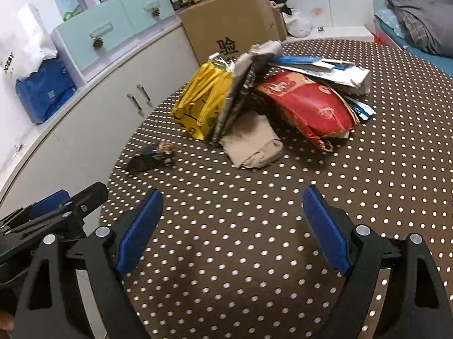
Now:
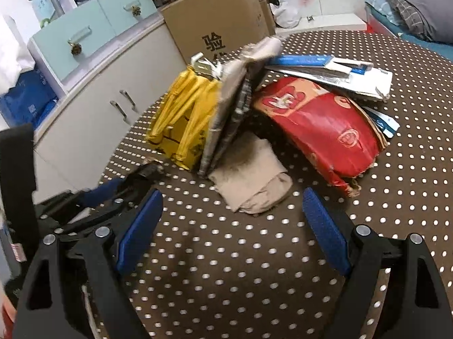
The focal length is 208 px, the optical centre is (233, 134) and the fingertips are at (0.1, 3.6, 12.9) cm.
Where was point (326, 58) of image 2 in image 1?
[316, 58]
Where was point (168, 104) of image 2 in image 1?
[191, 87]
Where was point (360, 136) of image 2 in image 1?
[335, 112]
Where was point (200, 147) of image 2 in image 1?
[214, 120]
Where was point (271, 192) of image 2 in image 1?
[267, 151]
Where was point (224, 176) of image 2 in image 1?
[231, 140]
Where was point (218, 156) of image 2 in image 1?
[228, 123]
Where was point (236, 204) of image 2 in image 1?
[240, 161]
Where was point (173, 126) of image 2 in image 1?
[194, 103]
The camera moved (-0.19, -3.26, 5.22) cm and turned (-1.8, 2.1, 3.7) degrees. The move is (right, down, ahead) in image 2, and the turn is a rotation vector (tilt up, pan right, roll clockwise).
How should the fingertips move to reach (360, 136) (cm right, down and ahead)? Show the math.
Same point in image 1: (335, 112)
Lens distortion: too large to triangulate
Estimated depth ≈ 12.1 cm
Right of the camera ≈ 8.6 cm
Down from the camera ≈ 0.2 cm
Offset = (right, down, depth) − fingertips = (8.6, 0.2, 12.1) − (0.1, 3.6, 12.9) = (8.5, -3.4, -0.8) cm
Would closing now pinch that exact spot? no
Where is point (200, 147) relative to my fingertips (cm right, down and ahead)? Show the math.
Same point in image 1: (214, 120)
Lens distortion: small
Corrected for the turn = (214, 120) rotated by (1.8, -2.1, -3.7) degrees = (205, 115)
Parallax in y = 115 − 147 = -32 px
Pixels from centre = 115 − 134 = -19 px
Depth = (focal length × move down − pixels from centre × move ahead) / parallax = (208 × (-3.26) − (-19) × 5.22) / (-32) = (-678.08 − (-99.18)) / (-32) = -578.9 / (-32) = 18.1 cm
Right of the camera = (x − centre x) × depth / focal length = (200 − 233) × 18.1 / 208 = -2.9 cm
Down from the camera = (y − centre y) × depth / focal length = (147 − 134) × 18.1 / 208 = 1.1 cm
Offset = (right, down, depth) − fingertips = (-2.9, 1.1, 18.1) − (0.1, 3.6, 12.9) = (-3.0, -2.5, 5.2) cm
Would closing now pinch that exact spot? no
